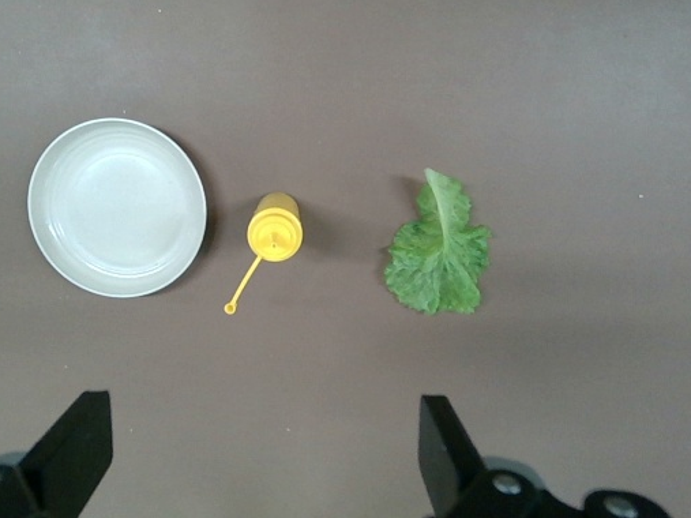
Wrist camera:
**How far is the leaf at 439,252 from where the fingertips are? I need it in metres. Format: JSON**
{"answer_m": 0.442}

